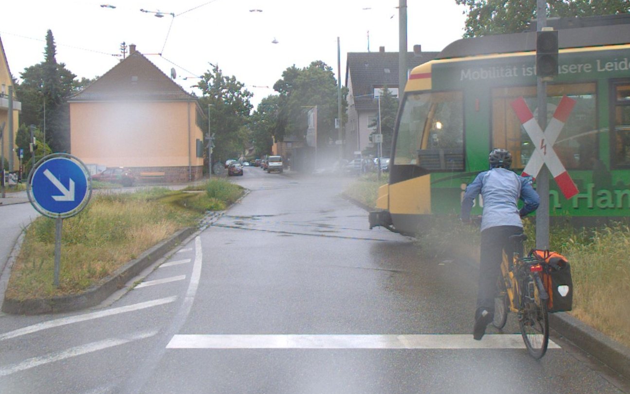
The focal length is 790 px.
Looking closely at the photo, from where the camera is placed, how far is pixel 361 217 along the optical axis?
1420 cm

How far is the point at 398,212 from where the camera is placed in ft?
43.1

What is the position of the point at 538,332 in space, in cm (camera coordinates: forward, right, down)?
(677, 191, 110)

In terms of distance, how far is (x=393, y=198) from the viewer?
13.2 m

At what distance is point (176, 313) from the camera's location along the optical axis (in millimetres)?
8713

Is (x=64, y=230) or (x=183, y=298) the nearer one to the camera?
(x=183, y=298)

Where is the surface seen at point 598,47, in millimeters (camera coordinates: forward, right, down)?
(11573, 4223, -2129)

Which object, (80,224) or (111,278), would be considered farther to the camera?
(80,224)

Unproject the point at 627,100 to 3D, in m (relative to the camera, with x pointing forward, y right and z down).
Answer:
(11.33, 4.55, -1.34)

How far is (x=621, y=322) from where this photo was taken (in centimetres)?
668

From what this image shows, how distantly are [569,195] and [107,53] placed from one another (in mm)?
5764

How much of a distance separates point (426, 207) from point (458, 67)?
222 cm

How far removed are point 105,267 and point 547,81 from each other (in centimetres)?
686

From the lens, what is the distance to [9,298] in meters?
8.44

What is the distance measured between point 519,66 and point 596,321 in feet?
19.8

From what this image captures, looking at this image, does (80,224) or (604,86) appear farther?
(80,224)

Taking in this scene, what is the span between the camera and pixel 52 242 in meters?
12.9

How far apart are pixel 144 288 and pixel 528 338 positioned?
4.47 meters

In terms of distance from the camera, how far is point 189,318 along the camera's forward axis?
24.9ft

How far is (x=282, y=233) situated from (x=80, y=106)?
2105 inches

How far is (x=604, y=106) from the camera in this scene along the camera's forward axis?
11502 millimetres

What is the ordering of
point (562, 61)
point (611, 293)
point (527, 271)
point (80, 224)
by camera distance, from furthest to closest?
point (80, 224) → point (562, 61) → point (611, 293) → point (527, 271)

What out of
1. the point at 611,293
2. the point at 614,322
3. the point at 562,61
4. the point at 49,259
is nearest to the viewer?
the point at 614,322
